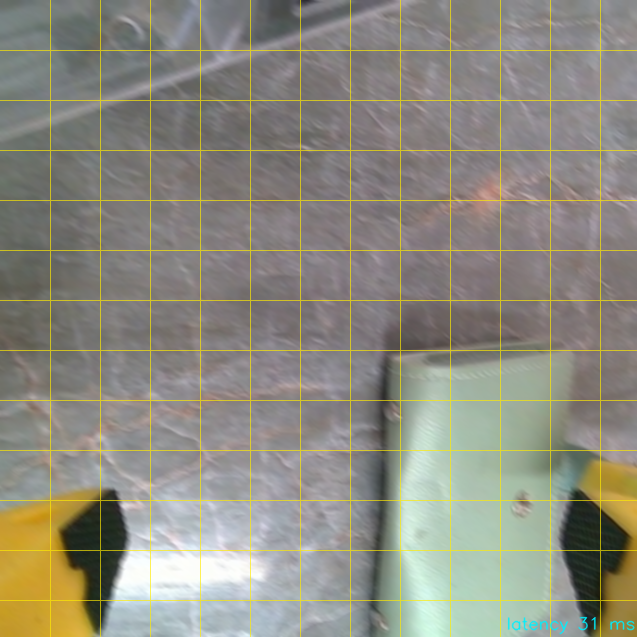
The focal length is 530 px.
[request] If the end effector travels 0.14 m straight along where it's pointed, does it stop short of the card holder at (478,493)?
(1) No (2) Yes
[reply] (1)
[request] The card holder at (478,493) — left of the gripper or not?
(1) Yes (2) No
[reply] (2)
